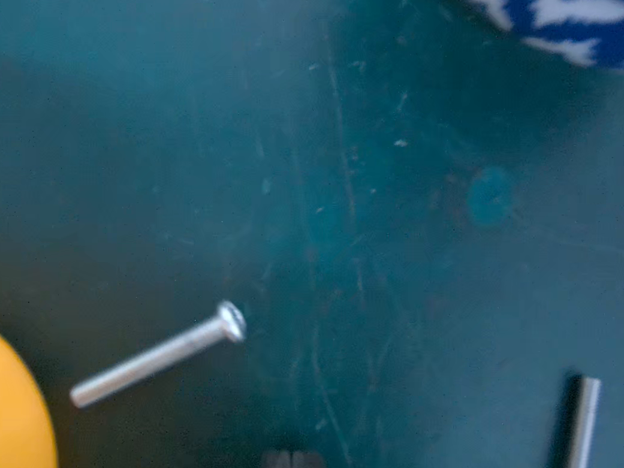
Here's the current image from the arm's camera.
### Estimate the real-world distance between pixel x=8, y=105 and pixel x=557, y=153. Tell me briefly.
Roughly 0.144 metres in a straight line.

### What's the depth to pixel x=8, y=105? Answer in a sentence.
It's roughly 0.101 metres from the lens.

### In this picture, how far from the camera is pixel x=613, y=285? Tell me briefly.
Maybe 0.109 metres.

